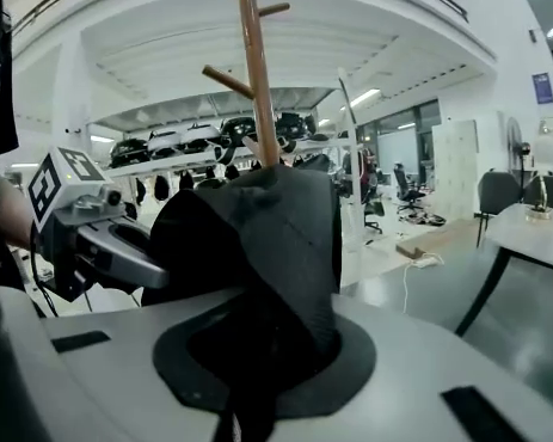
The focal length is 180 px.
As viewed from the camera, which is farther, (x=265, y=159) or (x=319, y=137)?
(x=319, y=137)

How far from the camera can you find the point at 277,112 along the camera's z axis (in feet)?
5.04

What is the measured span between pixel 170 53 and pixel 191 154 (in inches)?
69.63

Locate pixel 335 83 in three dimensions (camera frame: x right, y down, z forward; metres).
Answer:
(0.427, -0.979, 1.035)

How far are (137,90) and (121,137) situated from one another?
58.28 inches

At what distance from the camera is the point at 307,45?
1686mm

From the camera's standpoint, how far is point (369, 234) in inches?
114.10

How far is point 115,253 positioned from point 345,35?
9.307ft

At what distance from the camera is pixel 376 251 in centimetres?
235.9

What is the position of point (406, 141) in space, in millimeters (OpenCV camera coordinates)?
(3442, -1988, 3827)

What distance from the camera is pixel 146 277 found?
0.13m

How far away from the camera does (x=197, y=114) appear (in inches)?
52.68

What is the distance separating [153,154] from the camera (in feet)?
3.42

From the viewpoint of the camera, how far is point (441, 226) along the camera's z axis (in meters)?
2.45

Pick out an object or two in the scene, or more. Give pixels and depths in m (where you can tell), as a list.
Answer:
- coat rack [250,49]: 0.218 m
- backpack [258,240]

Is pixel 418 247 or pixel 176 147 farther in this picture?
pixel 418 247

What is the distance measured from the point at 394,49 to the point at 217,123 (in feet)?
8.71

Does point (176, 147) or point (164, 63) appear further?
point (164, 63)
